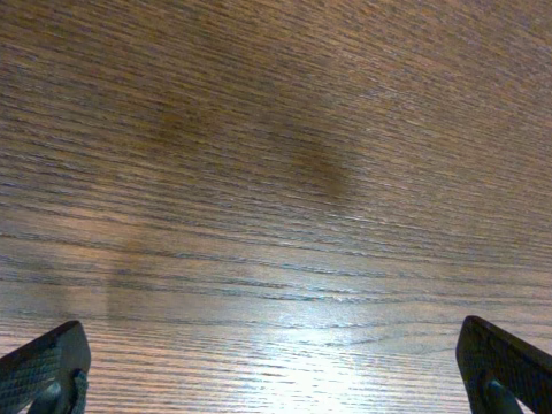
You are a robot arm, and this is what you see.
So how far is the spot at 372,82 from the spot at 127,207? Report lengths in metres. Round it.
0.08 metres or so.
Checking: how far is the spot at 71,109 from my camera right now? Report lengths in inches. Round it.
About 4 inches from the camera.
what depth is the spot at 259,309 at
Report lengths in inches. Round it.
It's 5 inches away.
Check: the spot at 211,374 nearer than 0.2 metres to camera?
Yes.
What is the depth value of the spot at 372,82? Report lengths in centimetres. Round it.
Approximately 11 centimetres.
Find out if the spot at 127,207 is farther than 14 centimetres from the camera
No.
